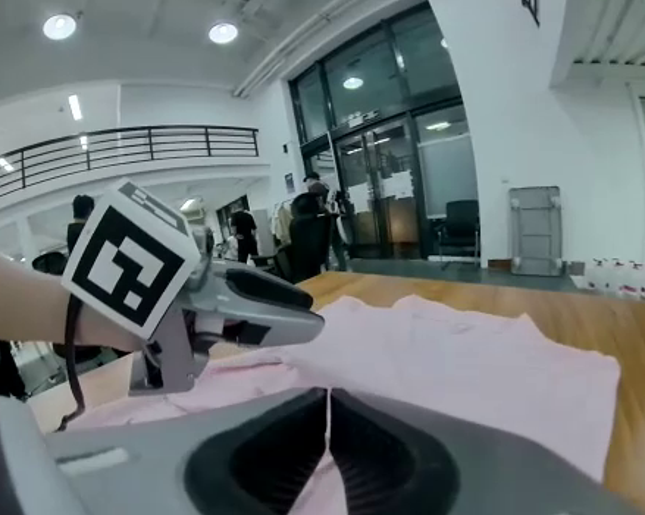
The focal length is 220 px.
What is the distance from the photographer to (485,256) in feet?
8.83

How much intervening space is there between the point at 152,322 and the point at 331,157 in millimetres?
5049

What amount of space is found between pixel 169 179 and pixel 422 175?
486.0 cm

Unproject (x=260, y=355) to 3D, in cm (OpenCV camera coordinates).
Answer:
(-9.9, 15.4, 32.3)

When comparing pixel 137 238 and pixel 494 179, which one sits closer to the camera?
pixel 137 238

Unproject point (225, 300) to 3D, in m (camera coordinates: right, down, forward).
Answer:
(-0.071, 0.030, 0.153)

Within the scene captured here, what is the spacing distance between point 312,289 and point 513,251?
119.68 inches

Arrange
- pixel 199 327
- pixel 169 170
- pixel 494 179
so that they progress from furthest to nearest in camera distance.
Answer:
1. pixel 169 170
2. pixel 494 179
3. pixel 199 327

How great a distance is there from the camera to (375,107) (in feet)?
12.10

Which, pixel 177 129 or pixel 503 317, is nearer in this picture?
pixel 503 317

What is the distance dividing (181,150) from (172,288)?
5710 millimetres

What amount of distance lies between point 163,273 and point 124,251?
1.03 inches

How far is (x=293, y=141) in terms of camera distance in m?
4.94

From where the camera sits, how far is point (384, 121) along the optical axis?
11.707 feet

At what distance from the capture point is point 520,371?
177 millimetres

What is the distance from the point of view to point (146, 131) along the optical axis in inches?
146.43

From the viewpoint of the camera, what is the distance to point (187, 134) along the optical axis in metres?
4.37

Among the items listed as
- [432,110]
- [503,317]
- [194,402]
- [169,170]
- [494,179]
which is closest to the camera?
[194,402]

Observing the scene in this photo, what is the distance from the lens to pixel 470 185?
291.4 centimetres

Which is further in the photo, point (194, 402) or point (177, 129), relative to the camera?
point (177, 129)

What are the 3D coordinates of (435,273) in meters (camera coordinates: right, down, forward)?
(1.627, 0.212, 2.963)

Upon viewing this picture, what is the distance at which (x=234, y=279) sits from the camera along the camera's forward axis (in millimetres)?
197

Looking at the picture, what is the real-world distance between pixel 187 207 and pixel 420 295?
7312mm
